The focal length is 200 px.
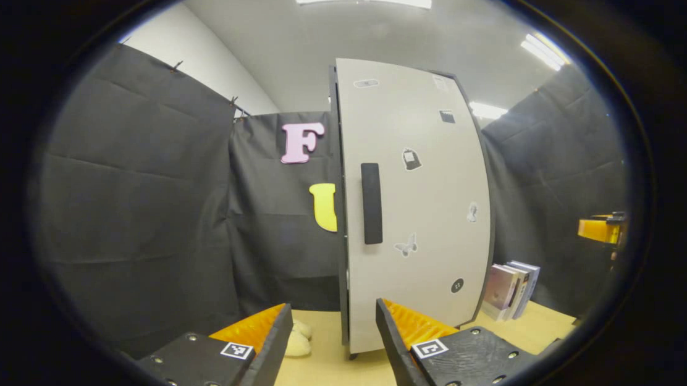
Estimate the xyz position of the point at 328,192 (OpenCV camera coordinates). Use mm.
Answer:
(-92, -4, 1208)

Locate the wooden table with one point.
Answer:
(328, 383)

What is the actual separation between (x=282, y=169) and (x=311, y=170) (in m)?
0.189

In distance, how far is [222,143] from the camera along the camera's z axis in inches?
42.87

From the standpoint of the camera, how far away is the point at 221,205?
38.85 inches

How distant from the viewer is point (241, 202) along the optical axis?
3.523 feet

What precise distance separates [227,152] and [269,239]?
696mm

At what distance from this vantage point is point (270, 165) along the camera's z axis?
3.985ft

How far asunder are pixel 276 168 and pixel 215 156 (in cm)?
41.3

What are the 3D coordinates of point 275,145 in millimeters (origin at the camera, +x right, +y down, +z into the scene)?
(-470, -381, 1282)

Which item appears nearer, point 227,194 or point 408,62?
point 227,194

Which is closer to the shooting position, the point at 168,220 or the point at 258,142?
the point at 168,220

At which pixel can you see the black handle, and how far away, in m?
(371,203), 0.314 m

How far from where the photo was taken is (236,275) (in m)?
0.928

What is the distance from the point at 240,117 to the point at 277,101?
2088 mm

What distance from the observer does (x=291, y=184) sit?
1.194m

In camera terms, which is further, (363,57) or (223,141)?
(363,57)

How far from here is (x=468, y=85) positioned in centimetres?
215.4

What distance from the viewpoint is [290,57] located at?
1884 mm

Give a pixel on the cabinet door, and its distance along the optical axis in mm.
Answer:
(421,210), 347 mm
